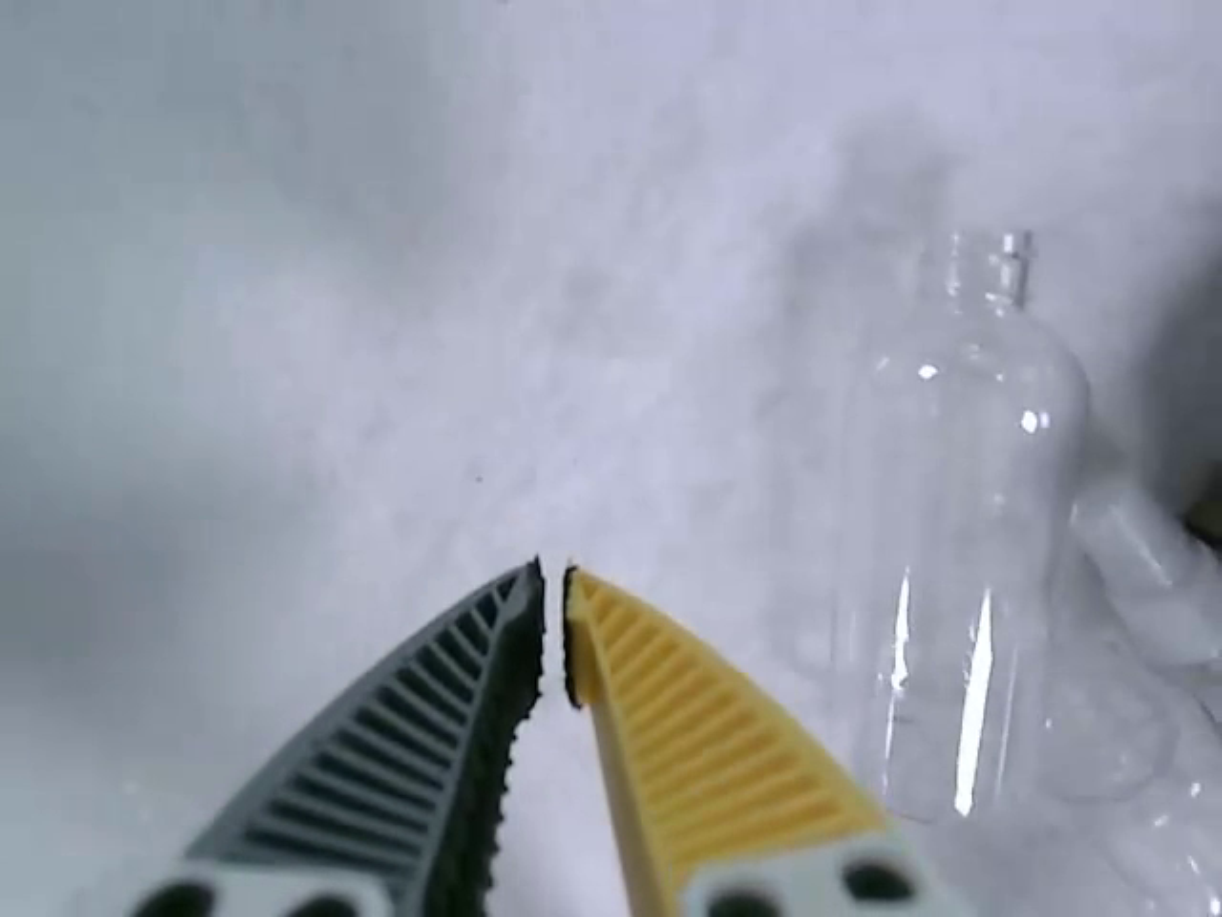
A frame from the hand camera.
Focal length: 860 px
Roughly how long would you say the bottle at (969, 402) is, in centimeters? 13.6 cm
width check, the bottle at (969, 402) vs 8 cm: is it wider no
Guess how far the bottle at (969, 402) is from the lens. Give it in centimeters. 17.7 cm
